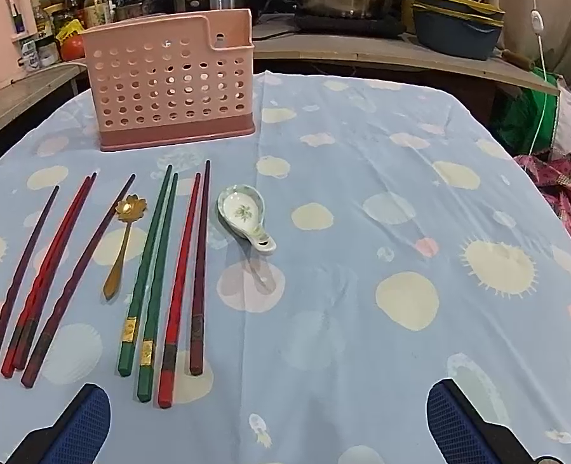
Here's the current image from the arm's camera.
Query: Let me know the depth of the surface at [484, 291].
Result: 26 cm
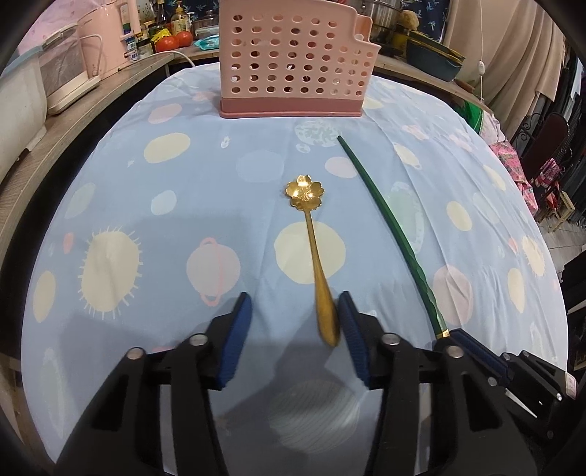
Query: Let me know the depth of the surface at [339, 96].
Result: 23 cm
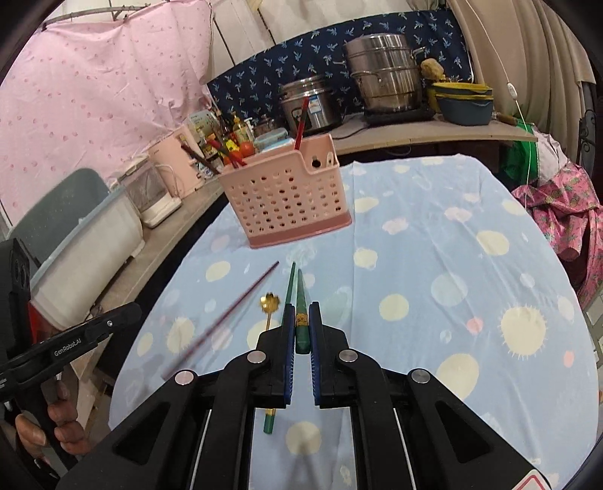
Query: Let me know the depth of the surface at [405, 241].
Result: 31 cm
